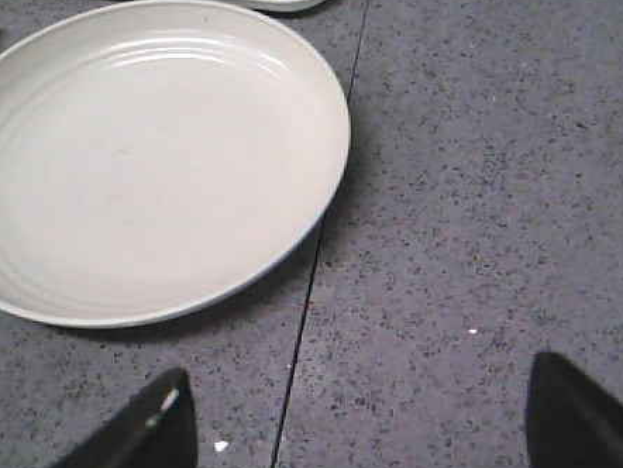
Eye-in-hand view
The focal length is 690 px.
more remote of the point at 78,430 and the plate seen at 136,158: plate seen at 136,158
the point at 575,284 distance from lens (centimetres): 30.0
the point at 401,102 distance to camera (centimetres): 37.0
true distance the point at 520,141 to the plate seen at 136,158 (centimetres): 19.6
